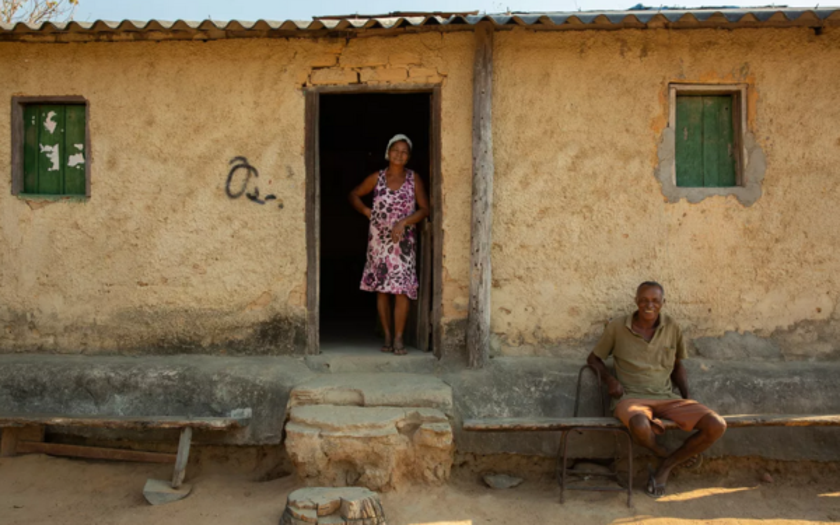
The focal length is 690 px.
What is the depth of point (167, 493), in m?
4.312
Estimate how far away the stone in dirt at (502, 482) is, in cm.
448.0
